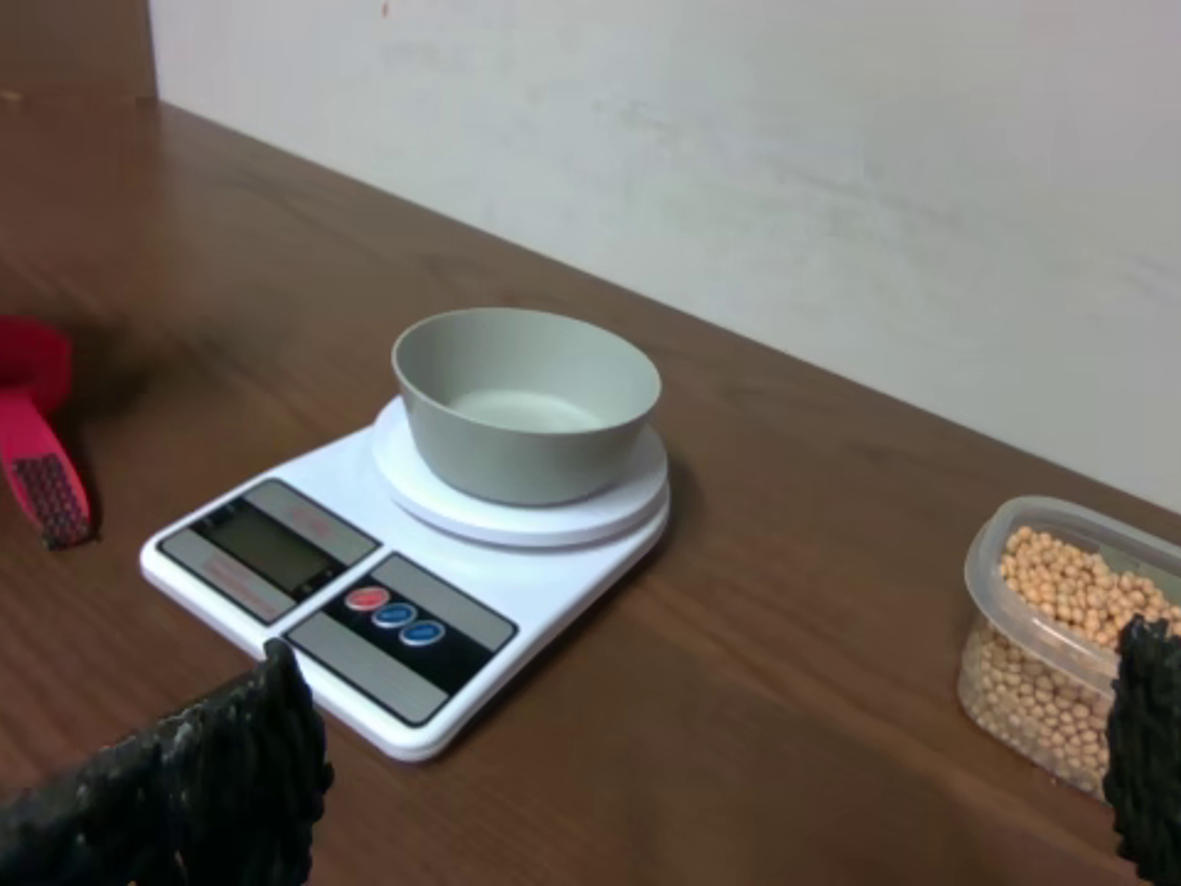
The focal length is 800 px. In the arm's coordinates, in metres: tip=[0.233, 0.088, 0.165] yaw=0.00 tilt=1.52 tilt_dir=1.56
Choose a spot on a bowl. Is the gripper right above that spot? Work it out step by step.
Bowl: pixel (527, 390)
Going straight down, the gripper lands: below the picture
Error right in the picture ≈ -0.071 m
Error up in the picture ≈ 0.311 m
Picture right, in the arm's axes = (cos(yaw), sin(yaw)) = (cos(0.00), sin(0.00)) = (1.000, 0.000)
Picture up, in the arm's axes = (-sin(yaw), cos(yaw)) = (0.000, 1.000)
Move = error right · picture right + error up · picture up = -0.071 · (1.000, 0.000) + 0.311 · (0.000, 1.000) = (-0.071, 0.311) m
Target = tip + move = (0.233, 0.088) + (-0.071, 0.311) = (0.162, 0.399) m
Length of the move = √((-0.071)² + 0.311²) = 0.319 m
Lined up (within 0.02 m)? 0.319 ≥ 0.02, so no
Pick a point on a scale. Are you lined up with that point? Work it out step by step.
Scale: pixel (419, 582)
Going straight down, the gripper lands: below the picture
Error right in the picture ≈ -0.087 m
Error up in the picture ≈ 0.189 m
Picture right, in the arm's axes = (cos(yaw), sin(yaw)) = (cos(0.00), sin(0.00)) = (1.000, 0.000)
Picture up, in the arm's axes = (-sin(yaw), cos(yaw)) = (0.000, 1.000)
Move = error right · picture right + error up · picture up = -0.087 · (1.000, 0.000) + 0.189 · (0.000, 1.000) = (-0.087, 0.189) m
Target = tip + move = (0.233, 0.088) + (-0.087, 0.189) = (0.146, 0.277) m
Length of the move = √((-0.087)² + 0.189²) = 0.208 m
Lined up (within 0.02 m)? 0.208 ≥ 0.02, so no
